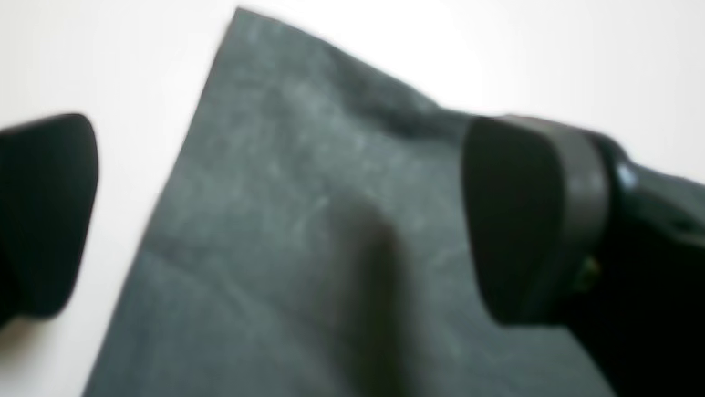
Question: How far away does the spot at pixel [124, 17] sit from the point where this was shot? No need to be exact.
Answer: Roughly 6in.

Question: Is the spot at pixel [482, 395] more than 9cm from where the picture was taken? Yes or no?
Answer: Yes.

